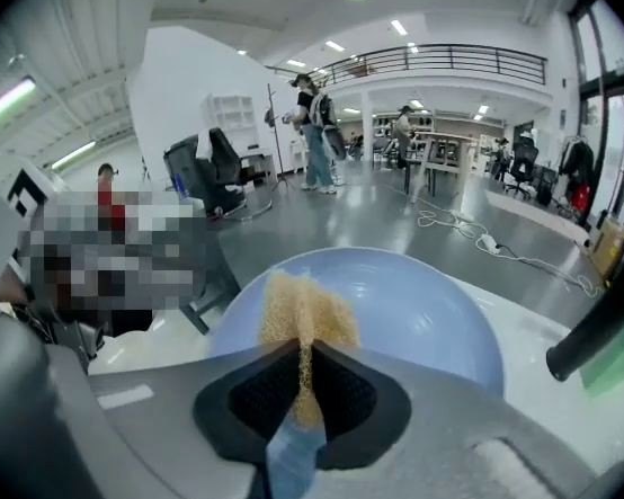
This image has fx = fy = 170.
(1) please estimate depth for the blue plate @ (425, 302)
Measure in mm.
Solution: Looks like 166 mm.
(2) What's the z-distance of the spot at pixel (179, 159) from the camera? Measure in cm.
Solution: I'd estimate 153.0 cm.
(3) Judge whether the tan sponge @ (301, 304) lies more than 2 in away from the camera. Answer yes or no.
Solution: Yes
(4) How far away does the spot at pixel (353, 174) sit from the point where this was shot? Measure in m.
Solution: 3.150 m, roughly.
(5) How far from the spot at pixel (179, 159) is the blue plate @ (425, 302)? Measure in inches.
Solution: Close to 94.8 in.
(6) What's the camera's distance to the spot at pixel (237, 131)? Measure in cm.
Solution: It's 264.9 cm away.
